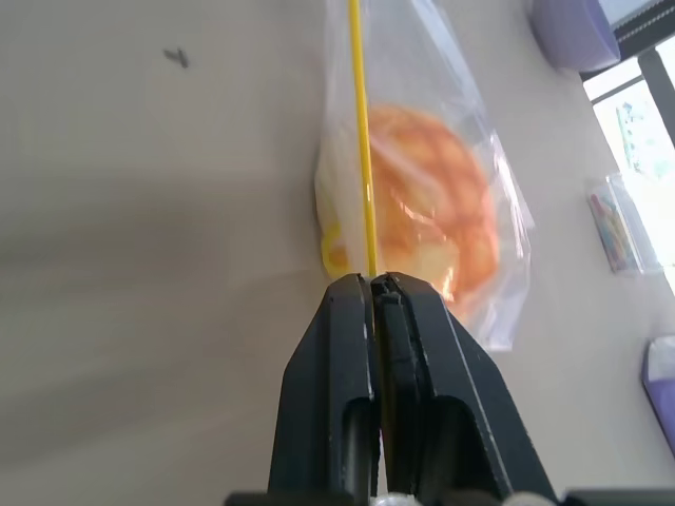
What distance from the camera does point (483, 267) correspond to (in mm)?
154

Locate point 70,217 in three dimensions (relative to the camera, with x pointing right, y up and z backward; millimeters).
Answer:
(-66, 9, -103)

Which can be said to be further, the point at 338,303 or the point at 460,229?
the point at 460,229

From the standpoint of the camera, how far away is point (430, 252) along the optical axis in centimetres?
13.6

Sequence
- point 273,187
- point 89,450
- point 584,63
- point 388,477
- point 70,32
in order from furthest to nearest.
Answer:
point 584,63 → point 273,187 → point 70,32 → point 89,450 → point 388,477

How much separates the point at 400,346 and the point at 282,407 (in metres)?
0.021

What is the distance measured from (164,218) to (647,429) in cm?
39.3

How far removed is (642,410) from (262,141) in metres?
0.373

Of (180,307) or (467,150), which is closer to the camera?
(180,307)

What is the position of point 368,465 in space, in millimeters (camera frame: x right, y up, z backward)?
(5, -32, -62)

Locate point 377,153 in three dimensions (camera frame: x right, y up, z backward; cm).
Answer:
(1.4, 3.3, -13.5)

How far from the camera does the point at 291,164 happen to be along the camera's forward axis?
0.159 metres

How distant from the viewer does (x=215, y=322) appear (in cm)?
11.8

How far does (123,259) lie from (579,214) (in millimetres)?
399

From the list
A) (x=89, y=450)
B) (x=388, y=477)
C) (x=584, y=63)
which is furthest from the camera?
(x=584, y=63)

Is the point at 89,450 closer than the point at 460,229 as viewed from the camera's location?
Yes

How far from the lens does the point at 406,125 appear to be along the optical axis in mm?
149

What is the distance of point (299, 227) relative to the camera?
153mm

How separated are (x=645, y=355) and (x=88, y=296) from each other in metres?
0.461

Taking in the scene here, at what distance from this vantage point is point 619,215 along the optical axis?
15.62 inches

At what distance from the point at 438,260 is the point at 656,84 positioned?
0.846 meters

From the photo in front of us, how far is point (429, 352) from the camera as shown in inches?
2.59

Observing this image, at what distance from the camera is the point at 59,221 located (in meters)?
0.101
